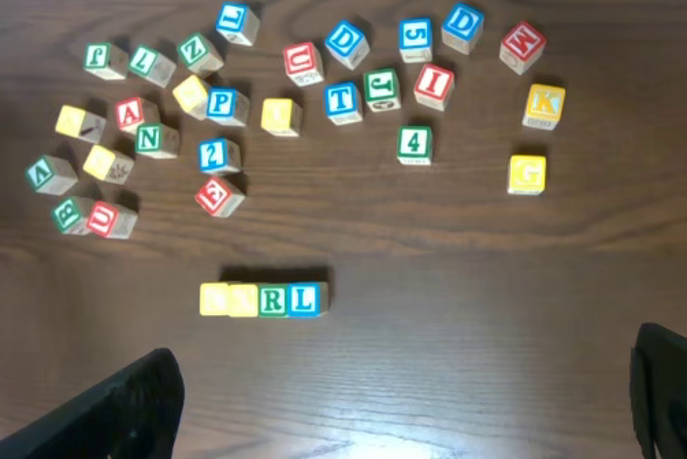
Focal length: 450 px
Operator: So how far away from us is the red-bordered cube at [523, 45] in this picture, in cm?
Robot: 40.6 cm
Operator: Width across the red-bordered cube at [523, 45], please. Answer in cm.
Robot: 3.7 cm
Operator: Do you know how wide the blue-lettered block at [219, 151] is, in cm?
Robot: 4.0 cm
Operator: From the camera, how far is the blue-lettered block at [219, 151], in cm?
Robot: 44.5 cm
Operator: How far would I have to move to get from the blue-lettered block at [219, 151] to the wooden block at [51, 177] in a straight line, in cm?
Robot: 19.8 cm
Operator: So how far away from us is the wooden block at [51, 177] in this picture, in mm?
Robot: 474 mm
